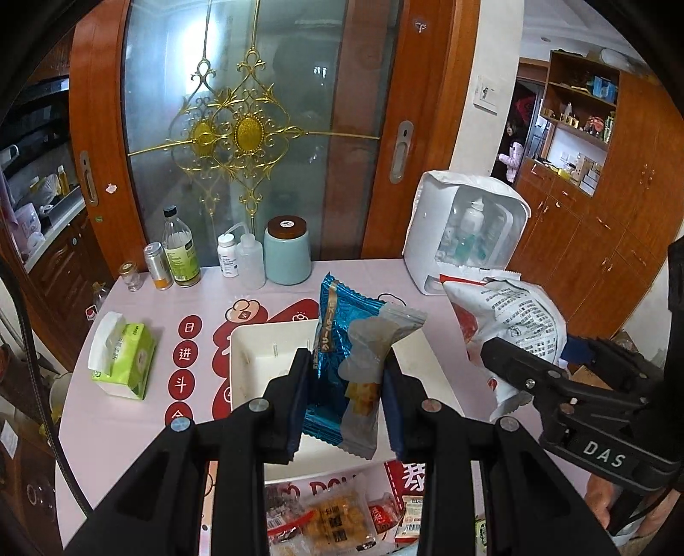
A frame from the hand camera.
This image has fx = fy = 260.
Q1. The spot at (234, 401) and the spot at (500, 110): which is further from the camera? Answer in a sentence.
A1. The spot at (500, 110) is more distant.

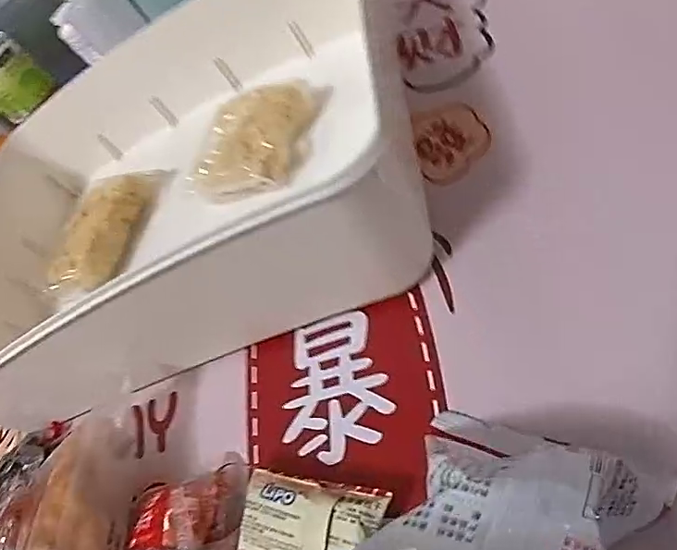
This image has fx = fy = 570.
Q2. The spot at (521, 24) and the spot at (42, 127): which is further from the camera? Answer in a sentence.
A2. The spot at (42, 127) is more distant.

